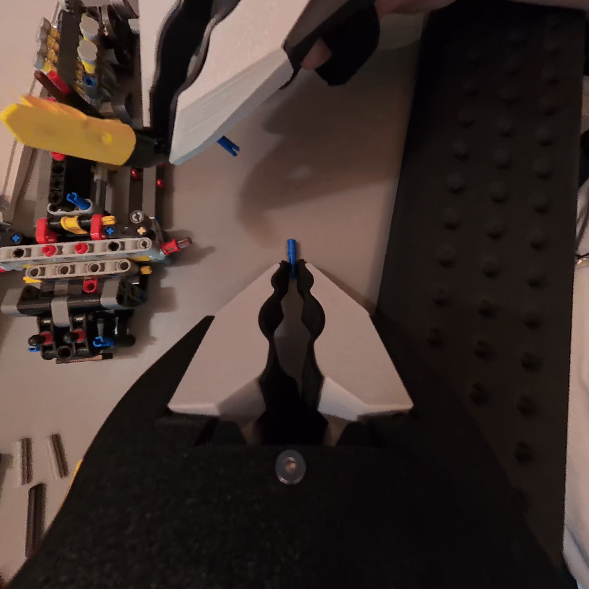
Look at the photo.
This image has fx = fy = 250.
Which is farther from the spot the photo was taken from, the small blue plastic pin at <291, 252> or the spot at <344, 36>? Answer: The small blue plastic pin at <291, 252>, I'd say.
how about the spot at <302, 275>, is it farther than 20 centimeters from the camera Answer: No.
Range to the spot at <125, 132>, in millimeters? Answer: 89 millimeters from the camera.
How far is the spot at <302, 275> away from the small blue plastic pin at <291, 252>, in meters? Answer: Approximately 0.029 meters.
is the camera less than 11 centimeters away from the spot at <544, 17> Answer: No.
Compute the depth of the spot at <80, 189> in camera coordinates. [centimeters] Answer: 13.5 centimeters from the camera.
